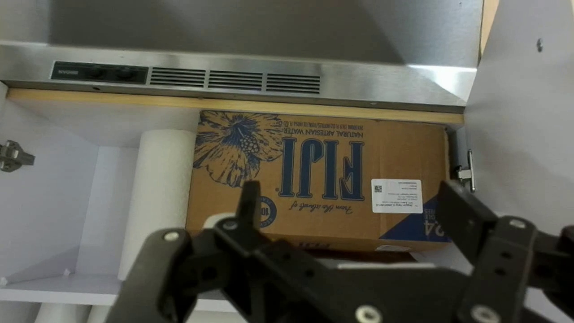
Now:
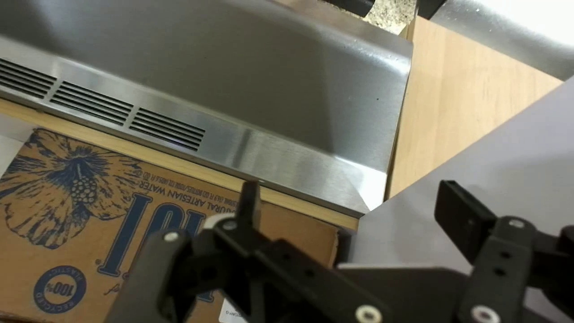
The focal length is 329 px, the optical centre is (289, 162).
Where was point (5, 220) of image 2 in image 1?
[210, 176]
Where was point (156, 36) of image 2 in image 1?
[272, 12]
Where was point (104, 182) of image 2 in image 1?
[260, 136]
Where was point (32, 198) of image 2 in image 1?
[219, 157]
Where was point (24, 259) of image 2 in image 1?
[231, 198]
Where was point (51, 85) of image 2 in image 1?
[204, 76]
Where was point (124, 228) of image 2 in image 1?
[285, 163]
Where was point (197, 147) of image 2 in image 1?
[318, 90]
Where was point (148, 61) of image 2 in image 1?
[267, 34]
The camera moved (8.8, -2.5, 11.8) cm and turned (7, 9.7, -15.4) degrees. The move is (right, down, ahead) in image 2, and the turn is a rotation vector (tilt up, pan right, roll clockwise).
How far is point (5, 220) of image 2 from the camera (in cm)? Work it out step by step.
Match in image 1: (210, 176)
Lens distortion: small
Corrected for the turn = (210, 176) rotated by (-7, -9.7, 15.4) degrees = (141, 187)
Disparity in x = 141 - 5 = 136 px
Pixels from centre = 141 - 289 = -148 px
Depth = (focal length * move right - pixels from centre * move ahead) / disparity = (329 * 8.8 - (-148) * 11.8) / 136 = (2895.2 - (-1746.4)) / 136 = 4641.6 / 136 = 34.1 cm
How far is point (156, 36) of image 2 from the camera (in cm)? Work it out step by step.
Match in image 1: (272, 12)
Lens distortion: small
Corrected for the turn = (272, 12) rotated by (-7, -9.7, 15.4) degrees = (252, 50)
Disparity in x = 252 - 156 = 96 px
Pixels from centre = 252 - 289 = -37 px
Depth = (focal length * move right - pixels from centre * move ahead) / disparity = (329 * 8.8 - (-37) * 11.8) / 96 = (2895.2 - (-436.6)) / 96 = 3331.8 / 96 = 34.7 cm
